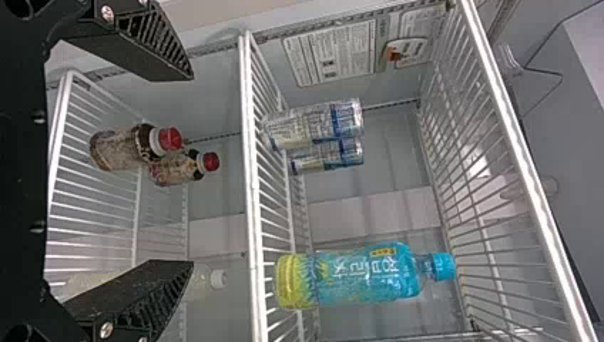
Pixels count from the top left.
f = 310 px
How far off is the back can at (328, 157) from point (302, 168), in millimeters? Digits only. 49
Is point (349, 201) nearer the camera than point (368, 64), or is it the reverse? point (368, 64)
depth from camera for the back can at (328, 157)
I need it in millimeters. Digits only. 523
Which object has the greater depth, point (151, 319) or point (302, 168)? point (302, 168)
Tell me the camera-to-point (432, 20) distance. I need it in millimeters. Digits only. 458
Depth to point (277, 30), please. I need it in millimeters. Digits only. 447
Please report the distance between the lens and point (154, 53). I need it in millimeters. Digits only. 145
